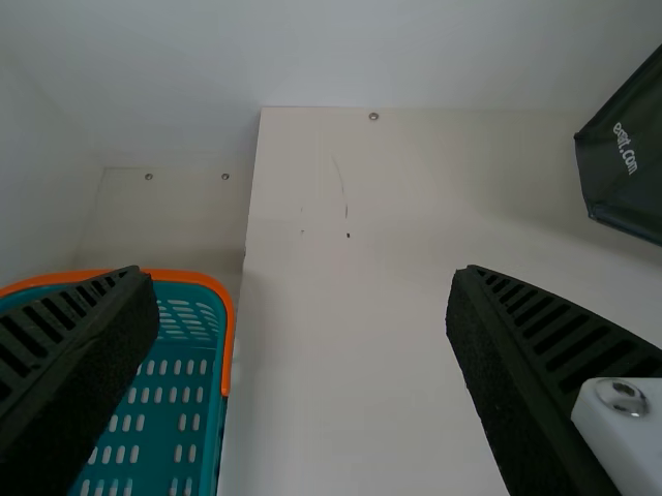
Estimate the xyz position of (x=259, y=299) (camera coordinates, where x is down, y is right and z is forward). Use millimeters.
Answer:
(66, -83, 465)

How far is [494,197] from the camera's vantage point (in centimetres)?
53.8

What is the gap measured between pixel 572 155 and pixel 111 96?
683 millimetres

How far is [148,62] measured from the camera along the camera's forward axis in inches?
21.52

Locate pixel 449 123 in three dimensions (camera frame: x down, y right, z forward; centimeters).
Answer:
(-17.7, 17.7, 60.2)

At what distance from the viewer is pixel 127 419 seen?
453 millimetres

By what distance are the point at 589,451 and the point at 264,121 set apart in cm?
59.5

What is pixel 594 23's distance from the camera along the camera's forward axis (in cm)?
49.4

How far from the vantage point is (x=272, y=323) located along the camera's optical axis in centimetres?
45.2

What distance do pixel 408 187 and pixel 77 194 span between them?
21.09 inches

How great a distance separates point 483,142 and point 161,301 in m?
0.48

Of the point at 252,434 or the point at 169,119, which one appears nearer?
the point at 252,434

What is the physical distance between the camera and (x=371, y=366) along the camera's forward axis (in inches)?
17.02

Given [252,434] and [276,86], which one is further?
[276,86]

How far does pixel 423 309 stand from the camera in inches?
18.25

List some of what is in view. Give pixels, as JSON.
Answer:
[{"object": "bag", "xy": [626, 176]}]

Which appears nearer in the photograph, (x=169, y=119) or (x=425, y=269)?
(x=425, y=269)

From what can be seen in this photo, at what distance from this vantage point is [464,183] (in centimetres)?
55.0
